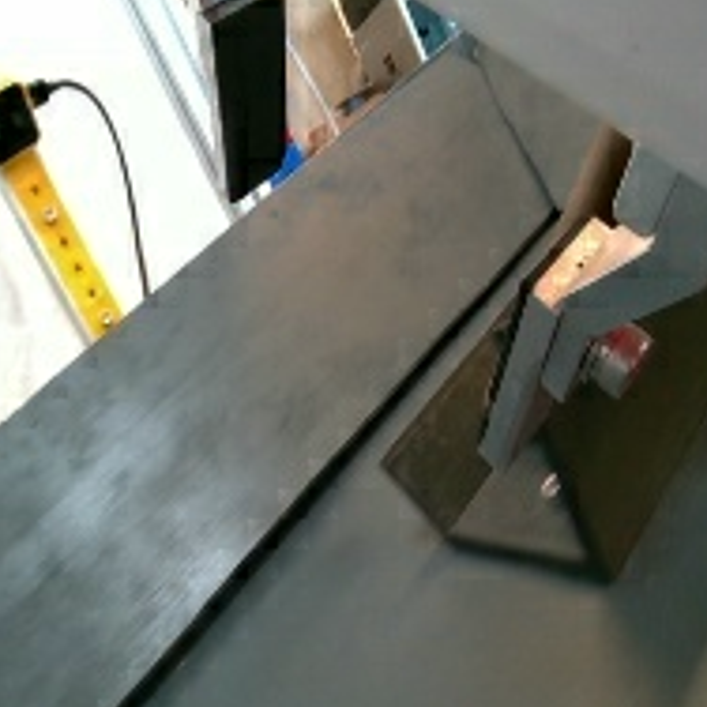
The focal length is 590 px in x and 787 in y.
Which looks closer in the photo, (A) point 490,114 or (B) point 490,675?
(B) point 490,675

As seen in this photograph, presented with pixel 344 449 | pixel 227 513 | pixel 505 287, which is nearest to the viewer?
pixel 227 513

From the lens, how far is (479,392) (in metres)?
0.291

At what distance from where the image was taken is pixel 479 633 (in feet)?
0.690

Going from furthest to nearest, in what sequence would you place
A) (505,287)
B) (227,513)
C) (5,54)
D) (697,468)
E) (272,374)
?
(5,54)
(505,287)
(272,374)
(227,513)
(697,468)

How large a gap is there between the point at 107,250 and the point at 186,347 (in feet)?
0.562

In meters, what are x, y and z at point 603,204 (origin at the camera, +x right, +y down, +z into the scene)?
(0.078, -0.035, 0.189)

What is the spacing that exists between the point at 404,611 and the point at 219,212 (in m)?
0.439

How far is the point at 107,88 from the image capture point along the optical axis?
56.5 cm

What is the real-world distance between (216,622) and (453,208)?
13.02 inches

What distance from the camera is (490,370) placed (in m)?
0.298

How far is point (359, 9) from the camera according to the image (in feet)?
9.505

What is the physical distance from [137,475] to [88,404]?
67 millimetres

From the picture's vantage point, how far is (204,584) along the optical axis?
1.155 ft

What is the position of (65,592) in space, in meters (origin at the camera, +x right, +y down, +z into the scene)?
(-0.179, 0.111, 0.350)

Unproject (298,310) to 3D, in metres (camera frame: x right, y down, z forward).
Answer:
(-0.044, -0.025, 0.469)

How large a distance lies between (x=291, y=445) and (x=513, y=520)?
19.9cm

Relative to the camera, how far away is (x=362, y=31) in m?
2.904

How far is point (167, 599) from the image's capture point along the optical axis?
348mm

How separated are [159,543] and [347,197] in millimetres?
287

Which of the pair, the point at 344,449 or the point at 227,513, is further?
the point at 344,449

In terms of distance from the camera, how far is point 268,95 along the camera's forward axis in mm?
162
